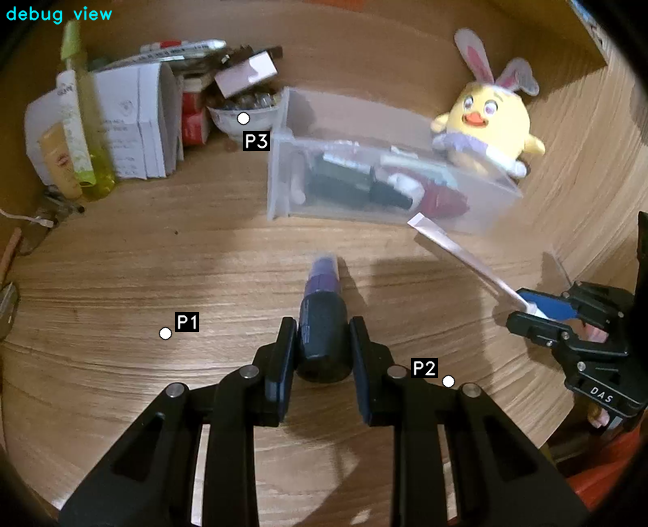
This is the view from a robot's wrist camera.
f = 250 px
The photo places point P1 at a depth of 13.2 centimeters.
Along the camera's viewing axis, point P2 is 14.2 centimeters out.
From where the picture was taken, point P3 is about 24.7 centimeters away.
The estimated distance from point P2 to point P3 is 32.7 centimeters.
